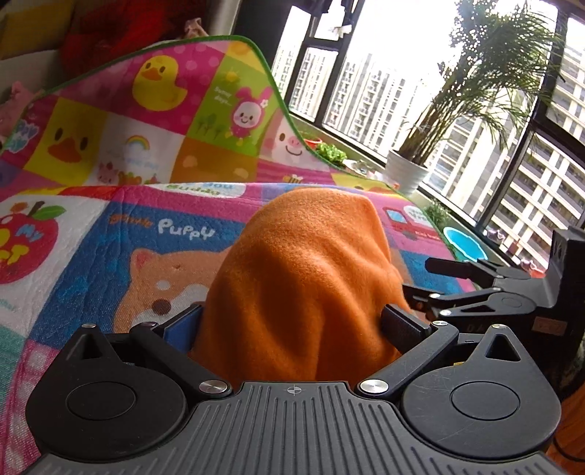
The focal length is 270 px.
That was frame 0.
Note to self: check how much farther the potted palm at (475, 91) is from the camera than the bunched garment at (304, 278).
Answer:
~3.8 feet.
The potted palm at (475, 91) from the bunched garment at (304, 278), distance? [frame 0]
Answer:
~6.3 feet.
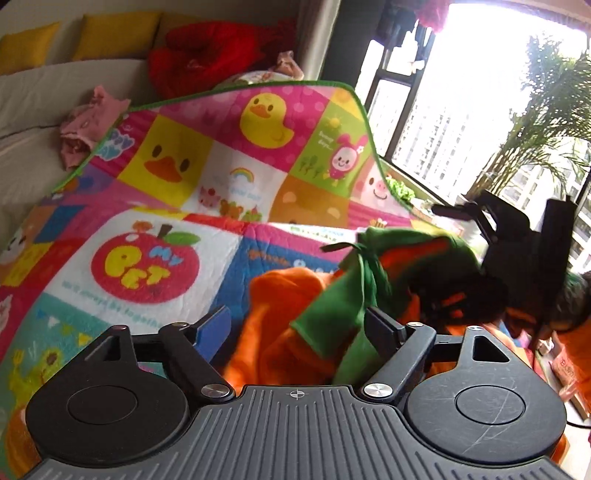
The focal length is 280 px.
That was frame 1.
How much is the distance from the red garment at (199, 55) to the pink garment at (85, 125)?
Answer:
~1.6 feet.
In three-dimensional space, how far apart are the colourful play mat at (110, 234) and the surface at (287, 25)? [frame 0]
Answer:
~13.1 feet.
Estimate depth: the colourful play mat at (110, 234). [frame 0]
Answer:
~0.8 feet.
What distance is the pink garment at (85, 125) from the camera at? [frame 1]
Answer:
~2.0 feet.
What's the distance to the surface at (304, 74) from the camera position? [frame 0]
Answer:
~9.5 feet.
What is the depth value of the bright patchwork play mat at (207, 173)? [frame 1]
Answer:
~1.9 feet.
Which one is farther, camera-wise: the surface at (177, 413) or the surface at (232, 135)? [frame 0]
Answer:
The surface at (232, 135).
